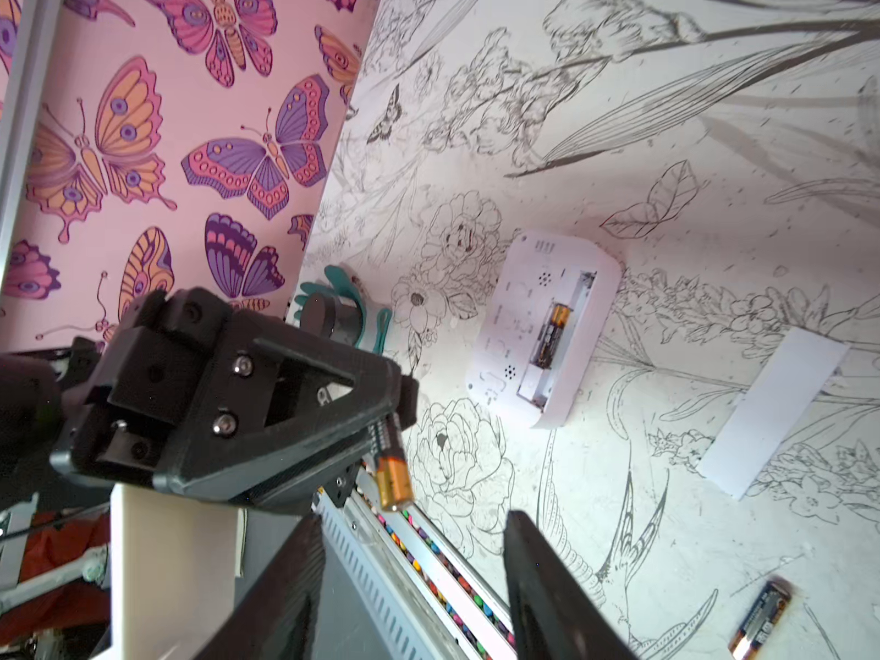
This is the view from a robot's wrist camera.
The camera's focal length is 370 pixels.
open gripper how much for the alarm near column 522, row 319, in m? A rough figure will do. 0.09 meters.
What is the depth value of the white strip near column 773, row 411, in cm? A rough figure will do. 21 centimeters.
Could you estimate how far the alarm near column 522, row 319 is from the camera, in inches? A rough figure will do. 11 inches.
